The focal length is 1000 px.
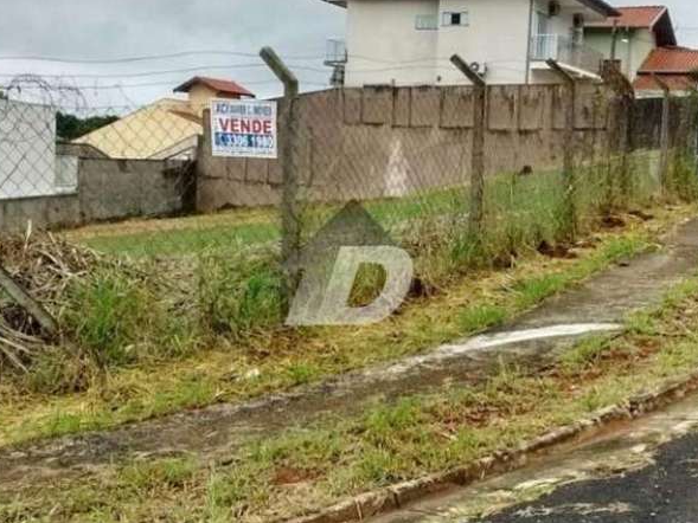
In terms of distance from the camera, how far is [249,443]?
4.77 metres

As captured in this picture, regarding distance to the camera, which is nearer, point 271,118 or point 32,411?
point 32,411

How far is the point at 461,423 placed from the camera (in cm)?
505

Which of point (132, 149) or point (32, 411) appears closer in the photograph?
point (32, 411)

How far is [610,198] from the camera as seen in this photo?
1233 cm

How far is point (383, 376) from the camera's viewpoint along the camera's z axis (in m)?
6.06

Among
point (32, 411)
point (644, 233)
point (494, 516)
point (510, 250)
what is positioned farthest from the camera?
point (644, 233)

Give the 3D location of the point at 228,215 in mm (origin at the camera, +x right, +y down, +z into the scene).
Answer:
(-2770, -1046, 22862)

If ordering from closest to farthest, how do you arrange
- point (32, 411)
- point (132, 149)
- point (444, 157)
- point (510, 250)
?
point (32, 411)
point (510, 250)
point (444, 157)
point (132, 149)

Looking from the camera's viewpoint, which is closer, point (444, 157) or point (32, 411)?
point (32, 411)

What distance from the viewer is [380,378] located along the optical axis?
6033 mm

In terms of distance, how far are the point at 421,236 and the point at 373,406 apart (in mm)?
3223

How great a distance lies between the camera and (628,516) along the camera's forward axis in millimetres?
3924

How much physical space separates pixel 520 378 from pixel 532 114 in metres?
16.2

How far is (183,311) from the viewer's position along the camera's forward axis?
635 centimetres

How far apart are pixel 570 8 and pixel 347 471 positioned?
127 ft

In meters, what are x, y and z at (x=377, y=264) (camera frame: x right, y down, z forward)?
(0.22, 0.02, 7.72)

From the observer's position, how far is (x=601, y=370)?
241 inches

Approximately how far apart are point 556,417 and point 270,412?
150 centimetres

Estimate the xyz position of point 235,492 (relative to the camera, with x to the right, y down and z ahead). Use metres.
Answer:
(-0.46, 0.94, 4.03)

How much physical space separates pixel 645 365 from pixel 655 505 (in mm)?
2298

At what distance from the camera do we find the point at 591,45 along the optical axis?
1803 inches

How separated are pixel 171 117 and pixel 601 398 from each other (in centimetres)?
3230
